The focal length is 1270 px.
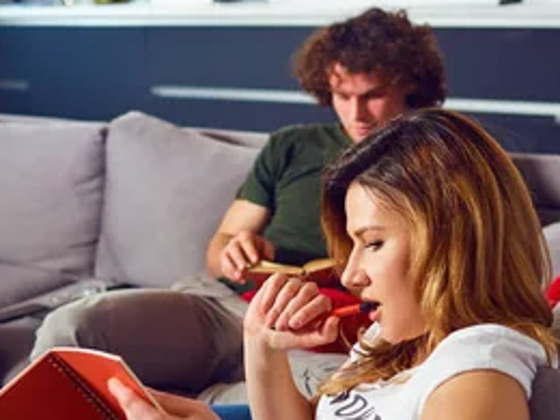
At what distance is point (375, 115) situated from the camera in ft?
9.62

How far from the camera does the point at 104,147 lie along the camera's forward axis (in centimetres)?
376

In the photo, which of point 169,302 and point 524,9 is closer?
point 169,302

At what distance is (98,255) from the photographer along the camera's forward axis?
3.73 metres

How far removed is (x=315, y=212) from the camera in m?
3.00

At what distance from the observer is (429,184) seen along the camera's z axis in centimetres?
150

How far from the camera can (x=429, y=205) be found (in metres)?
1.49

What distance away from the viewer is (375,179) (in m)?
1.55

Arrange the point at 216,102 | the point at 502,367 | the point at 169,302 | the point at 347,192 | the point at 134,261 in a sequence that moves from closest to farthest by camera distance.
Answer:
the point at 502,367 → the point at 347,192 → the point at 169,302 → the point at 134,261 → the point at 216,102

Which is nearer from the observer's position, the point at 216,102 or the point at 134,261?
the point at 134,261

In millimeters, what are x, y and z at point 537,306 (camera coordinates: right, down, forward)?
(305, 115, 1518)

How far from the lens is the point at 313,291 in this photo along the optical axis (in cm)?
148

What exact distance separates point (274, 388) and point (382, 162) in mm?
330

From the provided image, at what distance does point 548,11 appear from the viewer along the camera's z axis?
5081mm

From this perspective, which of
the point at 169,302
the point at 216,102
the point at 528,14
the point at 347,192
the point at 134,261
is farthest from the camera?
the point at 216,102

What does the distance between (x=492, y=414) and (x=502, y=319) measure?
241 mm

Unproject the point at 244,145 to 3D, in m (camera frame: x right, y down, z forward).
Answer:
(-0.10, -0.18, 3.58)

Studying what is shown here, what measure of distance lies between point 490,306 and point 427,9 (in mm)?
4025

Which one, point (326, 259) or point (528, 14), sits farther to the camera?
point (528, 14)

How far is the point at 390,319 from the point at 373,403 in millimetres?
107

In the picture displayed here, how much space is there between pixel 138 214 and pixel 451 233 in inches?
84.2

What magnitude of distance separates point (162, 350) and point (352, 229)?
1175 millimetres

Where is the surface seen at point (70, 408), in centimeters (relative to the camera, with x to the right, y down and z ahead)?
(-25, 23, 148)
